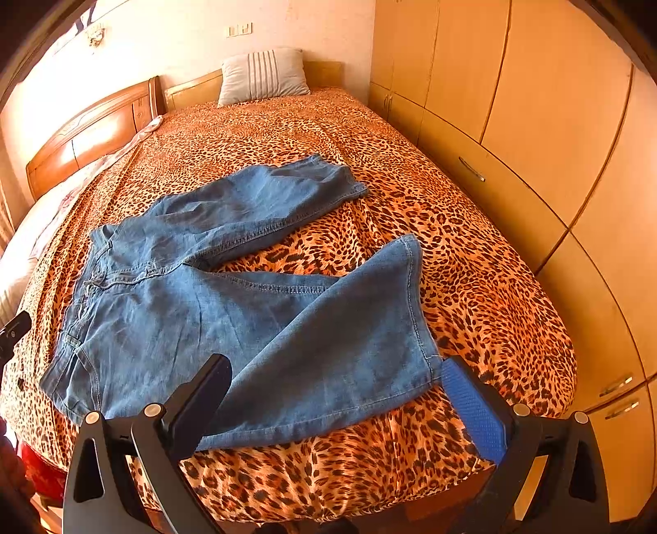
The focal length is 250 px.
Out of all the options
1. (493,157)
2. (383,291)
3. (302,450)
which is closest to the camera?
(302,450)

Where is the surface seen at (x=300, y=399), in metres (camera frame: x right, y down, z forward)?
(-0.029, 0.103, 0.206)

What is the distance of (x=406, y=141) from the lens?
0.626 m

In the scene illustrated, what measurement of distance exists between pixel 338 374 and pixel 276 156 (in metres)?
0.501

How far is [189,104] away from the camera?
3.706ft

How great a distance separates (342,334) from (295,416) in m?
0.090

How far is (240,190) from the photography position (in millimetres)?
398

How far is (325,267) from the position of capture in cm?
31.4

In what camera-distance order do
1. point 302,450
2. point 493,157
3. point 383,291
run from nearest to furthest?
point 302,450
point 383,291
point 493,157

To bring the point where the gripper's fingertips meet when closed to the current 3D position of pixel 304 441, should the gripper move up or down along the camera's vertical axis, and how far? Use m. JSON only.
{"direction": "down", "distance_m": 0.104}

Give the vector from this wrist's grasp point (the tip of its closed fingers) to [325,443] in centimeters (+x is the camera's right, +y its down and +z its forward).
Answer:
(-0.9, 10.5, 6.2)

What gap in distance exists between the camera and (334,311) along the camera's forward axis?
24.0 centimetres

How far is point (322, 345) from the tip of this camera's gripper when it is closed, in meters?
0.105

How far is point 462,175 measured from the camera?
2.389 feet

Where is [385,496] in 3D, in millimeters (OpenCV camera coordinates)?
(45, 188, 159)

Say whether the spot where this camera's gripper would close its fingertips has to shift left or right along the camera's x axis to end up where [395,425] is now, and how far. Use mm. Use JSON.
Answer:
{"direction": "right", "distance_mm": 56}

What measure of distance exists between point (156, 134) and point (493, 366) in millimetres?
1351

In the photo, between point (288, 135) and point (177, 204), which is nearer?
point (177, 204)

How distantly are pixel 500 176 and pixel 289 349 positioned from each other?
28.31 inches

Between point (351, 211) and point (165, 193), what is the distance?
413mm

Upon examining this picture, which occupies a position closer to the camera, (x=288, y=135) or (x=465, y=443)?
(x=465, y=443)

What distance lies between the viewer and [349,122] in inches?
27.84

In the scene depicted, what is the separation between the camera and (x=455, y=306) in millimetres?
295

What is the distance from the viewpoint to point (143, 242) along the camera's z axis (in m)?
0.282

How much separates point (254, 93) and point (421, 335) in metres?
1.362

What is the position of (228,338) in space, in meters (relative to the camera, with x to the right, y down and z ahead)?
(-0.105, 0.056, 0.233)
